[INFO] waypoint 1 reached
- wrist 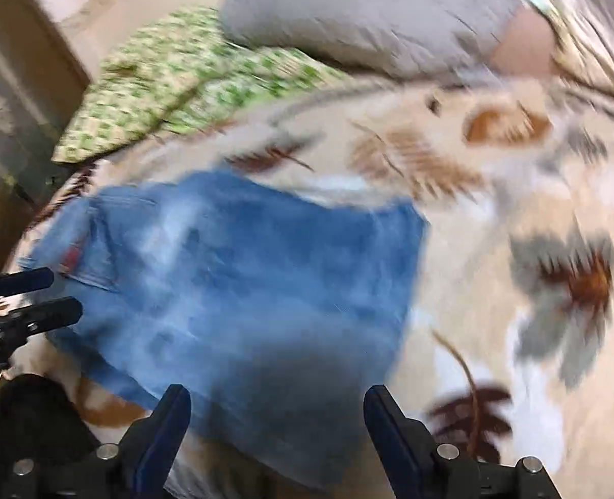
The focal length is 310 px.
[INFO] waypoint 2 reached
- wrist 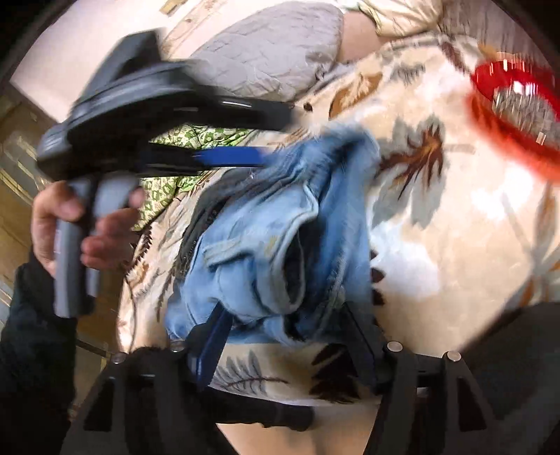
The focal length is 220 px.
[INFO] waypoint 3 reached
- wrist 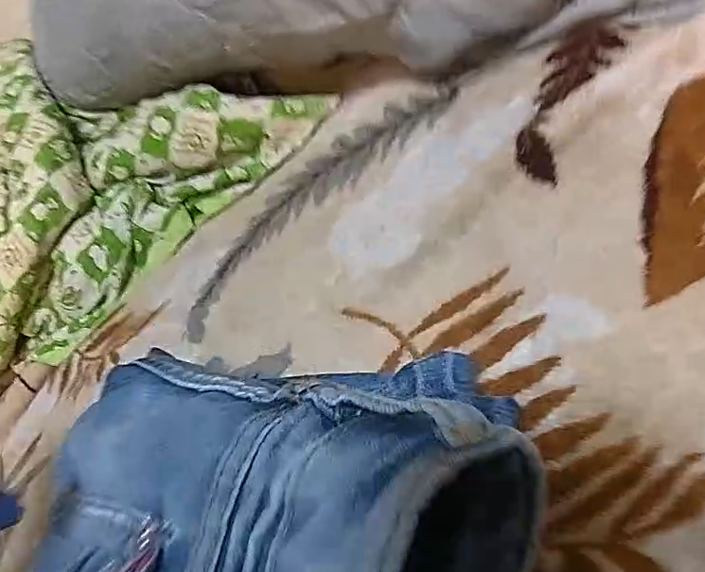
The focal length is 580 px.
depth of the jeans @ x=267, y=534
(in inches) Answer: about 5.5 inches
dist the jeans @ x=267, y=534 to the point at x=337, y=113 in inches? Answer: about 12.9 inches
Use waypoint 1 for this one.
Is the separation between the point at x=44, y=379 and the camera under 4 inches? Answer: nope
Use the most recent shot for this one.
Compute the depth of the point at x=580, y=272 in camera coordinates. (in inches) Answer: about 8.2 inches
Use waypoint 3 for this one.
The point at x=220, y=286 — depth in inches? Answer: about 14.3 inches
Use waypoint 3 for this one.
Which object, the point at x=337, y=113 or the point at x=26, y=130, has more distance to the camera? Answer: the point at x=26, y=130
